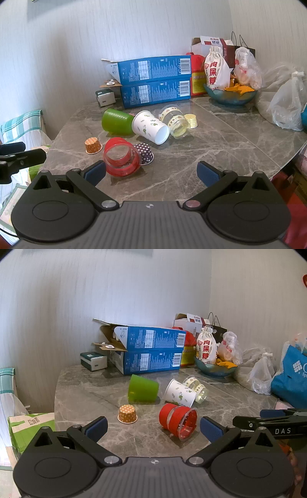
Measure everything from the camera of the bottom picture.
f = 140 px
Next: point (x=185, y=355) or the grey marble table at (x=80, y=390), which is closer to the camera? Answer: grey marble table at (x=80, y=390)
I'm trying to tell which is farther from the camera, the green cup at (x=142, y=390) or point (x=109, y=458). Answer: green cup at (x=142, y=390)
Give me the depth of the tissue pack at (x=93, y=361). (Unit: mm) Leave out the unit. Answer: 574
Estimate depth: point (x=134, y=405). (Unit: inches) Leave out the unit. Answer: 15.2
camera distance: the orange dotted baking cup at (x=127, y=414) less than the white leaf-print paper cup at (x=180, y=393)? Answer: Yes
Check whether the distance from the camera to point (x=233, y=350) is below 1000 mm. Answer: Yes
